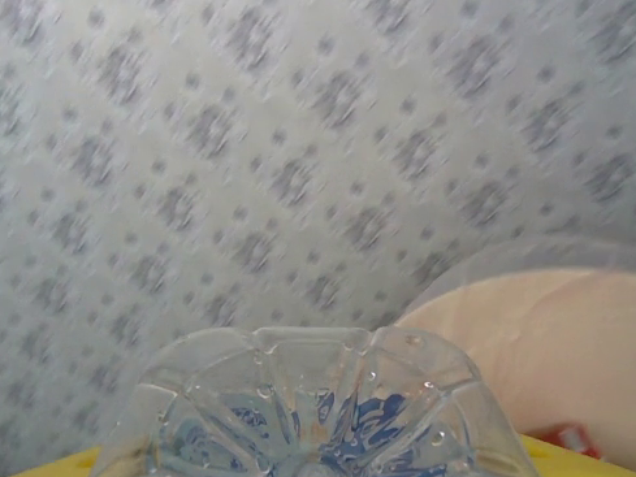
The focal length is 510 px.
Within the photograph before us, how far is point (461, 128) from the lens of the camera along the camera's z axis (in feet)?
1.498

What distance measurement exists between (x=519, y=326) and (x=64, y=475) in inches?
14.98

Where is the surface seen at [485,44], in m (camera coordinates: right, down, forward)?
(0.136, -0.157, 0.423)

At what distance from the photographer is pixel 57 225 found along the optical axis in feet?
1.646

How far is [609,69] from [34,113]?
495 millimetres

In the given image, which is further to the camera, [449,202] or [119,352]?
[119,352]

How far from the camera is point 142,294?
54.3 centimetres

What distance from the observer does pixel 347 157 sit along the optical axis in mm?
470

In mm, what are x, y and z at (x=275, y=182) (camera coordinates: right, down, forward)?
(-41, -52, 481)

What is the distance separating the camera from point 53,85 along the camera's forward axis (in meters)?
0.436

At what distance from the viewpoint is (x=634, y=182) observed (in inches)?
18.98

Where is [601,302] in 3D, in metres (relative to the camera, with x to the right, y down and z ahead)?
(0.206, 0.047, 0.370)

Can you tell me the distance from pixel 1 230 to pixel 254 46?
0.317 m

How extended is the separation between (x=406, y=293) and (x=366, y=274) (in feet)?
0.164

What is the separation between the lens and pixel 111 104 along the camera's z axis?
444 millimetres

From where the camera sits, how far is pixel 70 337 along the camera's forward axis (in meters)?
0.571

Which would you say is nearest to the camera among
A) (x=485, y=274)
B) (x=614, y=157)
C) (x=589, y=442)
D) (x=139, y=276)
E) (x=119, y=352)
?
(x=485, y=274)

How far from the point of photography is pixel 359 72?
0.433m

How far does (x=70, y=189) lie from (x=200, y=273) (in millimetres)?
150

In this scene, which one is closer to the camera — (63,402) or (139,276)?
(139,276)

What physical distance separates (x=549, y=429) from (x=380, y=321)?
0.646ft

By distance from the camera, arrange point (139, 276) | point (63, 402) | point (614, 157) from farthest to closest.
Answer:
1. point (63, 402)
2. point (139, 276)
3. point (614, 157)
